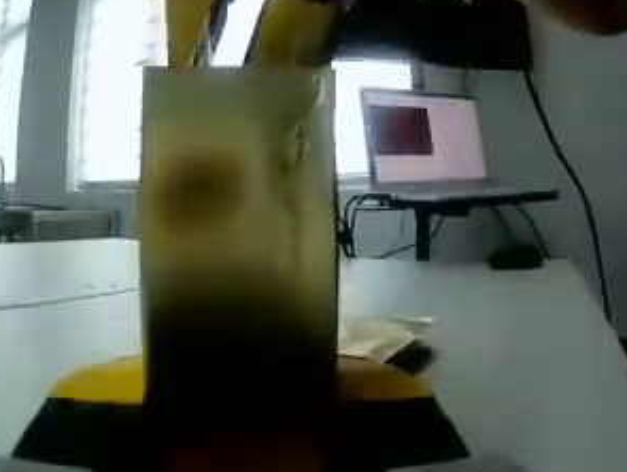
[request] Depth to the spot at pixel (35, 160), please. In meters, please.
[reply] 2.350 meters
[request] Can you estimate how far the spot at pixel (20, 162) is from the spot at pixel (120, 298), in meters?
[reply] 2.596 meters
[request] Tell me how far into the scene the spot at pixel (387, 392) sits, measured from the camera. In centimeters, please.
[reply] 9.3 centimeters
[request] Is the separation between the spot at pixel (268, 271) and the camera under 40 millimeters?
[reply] No
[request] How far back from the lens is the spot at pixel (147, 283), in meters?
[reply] 0.077 meters
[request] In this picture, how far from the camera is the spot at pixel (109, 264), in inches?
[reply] 30.4 inches
